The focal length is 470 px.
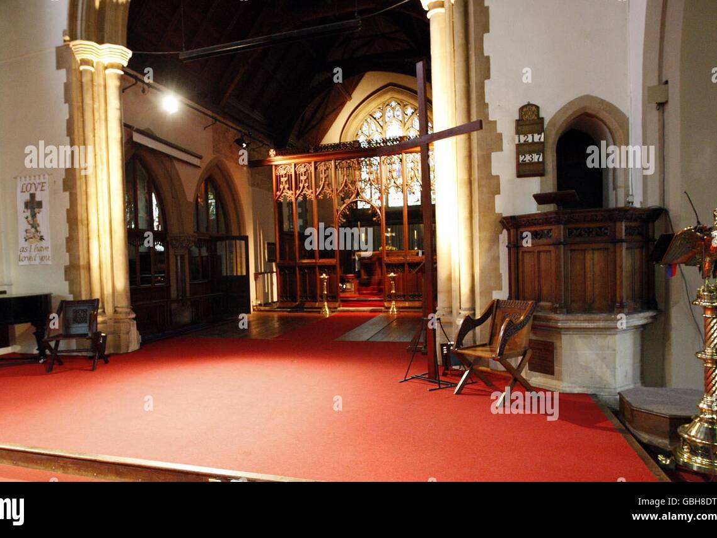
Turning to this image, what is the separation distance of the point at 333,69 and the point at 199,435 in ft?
40.7

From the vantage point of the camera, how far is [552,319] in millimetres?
4104

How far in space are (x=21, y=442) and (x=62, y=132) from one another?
4739mm

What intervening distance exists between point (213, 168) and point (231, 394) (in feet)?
26.5

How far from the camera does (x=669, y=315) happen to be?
4.09 meters

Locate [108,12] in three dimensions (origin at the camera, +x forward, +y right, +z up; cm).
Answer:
(633, -346, 355)

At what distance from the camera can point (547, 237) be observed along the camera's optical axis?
167 inches

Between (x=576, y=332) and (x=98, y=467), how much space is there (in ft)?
12.0

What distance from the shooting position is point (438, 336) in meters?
5.40

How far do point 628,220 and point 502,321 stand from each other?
1.34 meters

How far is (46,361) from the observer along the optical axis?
5.90 m

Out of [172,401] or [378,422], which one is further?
[172,401]

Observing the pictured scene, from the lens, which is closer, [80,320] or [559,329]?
[559,329]

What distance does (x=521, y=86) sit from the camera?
472 cm

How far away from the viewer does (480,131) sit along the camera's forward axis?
15.8 ft

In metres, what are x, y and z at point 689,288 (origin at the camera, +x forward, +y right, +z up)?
(3.95, 2.70, -0.16)

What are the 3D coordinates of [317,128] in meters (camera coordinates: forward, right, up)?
(15.08, -1.34, 4.54)

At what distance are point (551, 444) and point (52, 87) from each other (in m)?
7.40

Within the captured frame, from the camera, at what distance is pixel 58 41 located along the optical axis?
635 cm

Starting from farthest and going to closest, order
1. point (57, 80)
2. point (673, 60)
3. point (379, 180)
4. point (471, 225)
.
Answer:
1. point (379, 180)
2. point (57, 80)
3. point (471, 225)
4. point (673, 60)

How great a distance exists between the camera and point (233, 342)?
725 cm
